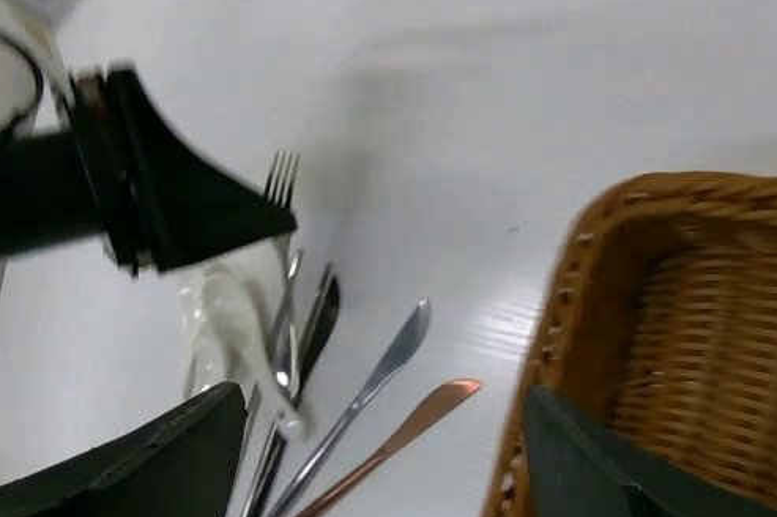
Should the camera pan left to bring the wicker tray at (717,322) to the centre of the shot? No.
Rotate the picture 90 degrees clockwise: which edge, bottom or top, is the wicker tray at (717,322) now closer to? Bottom.
